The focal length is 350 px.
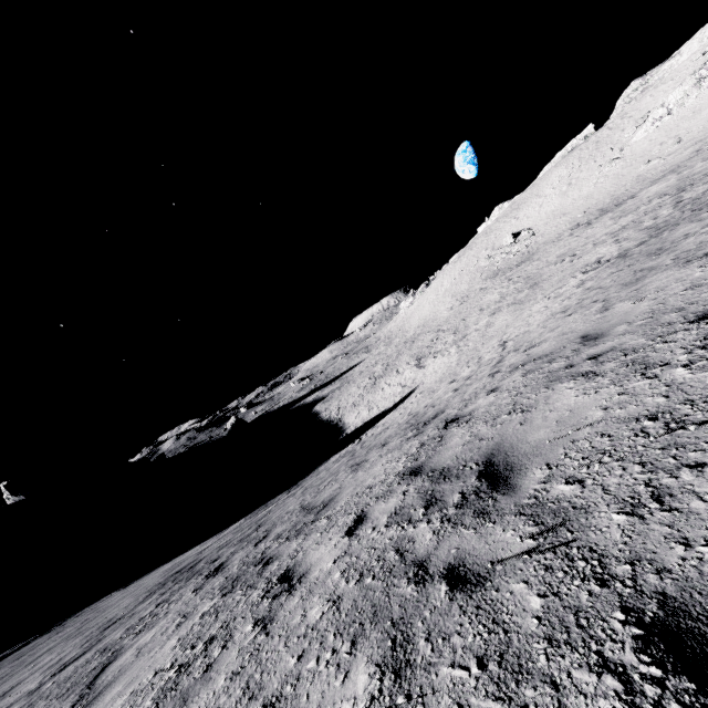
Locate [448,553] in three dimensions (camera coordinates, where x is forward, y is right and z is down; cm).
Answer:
(274, 73, 154)

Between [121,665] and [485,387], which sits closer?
[121,665]

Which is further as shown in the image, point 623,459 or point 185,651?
point 185,651

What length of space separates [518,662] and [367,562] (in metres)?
1.89

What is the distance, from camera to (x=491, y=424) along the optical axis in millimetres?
5039

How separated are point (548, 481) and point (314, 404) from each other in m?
63.0

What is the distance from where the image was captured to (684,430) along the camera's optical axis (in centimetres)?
244

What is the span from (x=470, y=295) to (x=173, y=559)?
149 ft

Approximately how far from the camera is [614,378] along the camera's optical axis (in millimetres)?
3918

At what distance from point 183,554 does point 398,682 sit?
21.5 metres

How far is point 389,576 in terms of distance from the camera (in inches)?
114

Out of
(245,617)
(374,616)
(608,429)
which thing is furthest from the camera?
(245,617)

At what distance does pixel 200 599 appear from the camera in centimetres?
580

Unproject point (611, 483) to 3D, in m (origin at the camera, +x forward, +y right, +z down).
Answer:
(2.40, 1.74, 0.88)

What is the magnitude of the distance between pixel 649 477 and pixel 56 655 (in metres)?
13.3

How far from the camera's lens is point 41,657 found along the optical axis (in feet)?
34.3

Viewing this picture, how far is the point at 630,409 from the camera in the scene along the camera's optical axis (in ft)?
10.3

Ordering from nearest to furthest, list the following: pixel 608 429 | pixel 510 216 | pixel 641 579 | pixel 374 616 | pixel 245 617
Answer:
pixel 641 579, pixel 374 616, pixel 608 429, pixel 245 617, pixel 510 216

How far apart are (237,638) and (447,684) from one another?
8.61 ft

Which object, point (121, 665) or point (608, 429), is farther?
point (121, 665)

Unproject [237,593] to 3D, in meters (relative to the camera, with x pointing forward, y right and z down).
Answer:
(4.89, -1.61, 3.31)

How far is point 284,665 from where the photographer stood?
8.52ft

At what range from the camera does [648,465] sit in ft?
7.70
